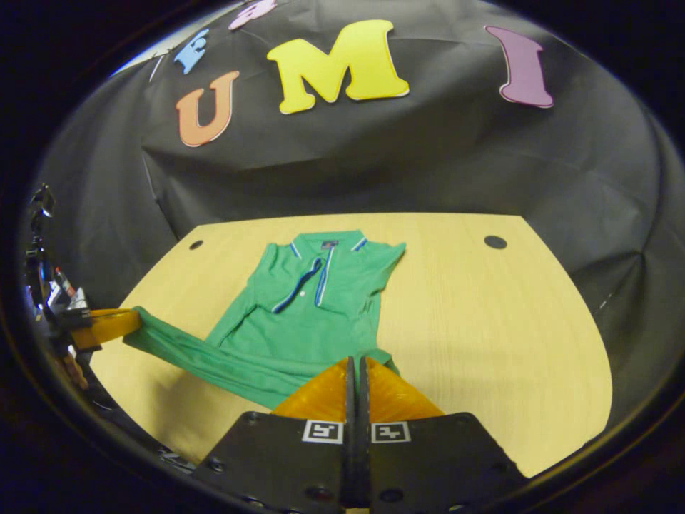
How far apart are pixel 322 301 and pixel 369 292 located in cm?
7.6

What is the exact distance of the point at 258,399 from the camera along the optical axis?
0.226 metres

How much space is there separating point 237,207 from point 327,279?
570mm

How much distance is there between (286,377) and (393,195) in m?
0.533

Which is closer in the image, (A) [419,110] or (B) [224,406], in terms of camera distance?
(B) [224,406]

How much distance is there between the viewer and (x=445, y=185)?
0.514 m

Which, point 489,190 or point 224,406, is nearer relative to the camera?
point 224,406

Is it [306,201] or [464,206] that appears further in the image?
[306,201]

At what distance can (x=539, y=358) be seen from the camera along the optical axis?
19.8 centimetres

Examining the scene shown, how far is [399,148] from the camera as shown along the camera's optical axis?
485mm

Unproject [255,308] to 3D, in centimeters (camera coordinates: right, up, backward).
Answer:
(-15.2, -10.0, -36.7)

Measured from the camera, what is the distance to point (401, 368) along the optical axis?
9.91 inches

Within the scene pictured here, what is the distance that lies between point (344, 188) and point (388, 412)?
1.992ft

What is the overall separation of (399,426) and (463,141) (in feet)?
1.907

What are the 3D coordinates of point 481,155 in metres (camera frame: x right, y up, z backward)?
(0.326, 0.280, -0.420)

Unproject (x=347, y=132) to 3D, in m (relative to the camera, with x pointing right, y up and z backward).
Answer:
(0.007, 0.350, -0.490)

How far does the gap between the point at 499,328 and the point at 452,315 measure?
0.259 ft

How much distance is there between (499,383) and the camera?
19.4cm

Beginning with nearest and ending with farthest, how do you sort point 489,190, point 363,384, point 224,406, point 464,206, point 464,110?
1. point 363,384
2. point 224,406
3. point 464,110
4. point 489,190
5. point 464,206

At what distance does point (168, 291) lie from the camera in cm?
45.3

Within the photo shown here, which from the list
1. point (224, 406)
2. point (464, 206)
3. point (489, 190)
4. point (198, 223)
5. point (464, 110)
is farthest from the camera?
point (198, 223)

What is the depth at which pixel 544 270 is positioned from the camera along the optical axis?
0.318 metres

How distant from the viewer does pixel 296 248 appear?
49.1 centimetres
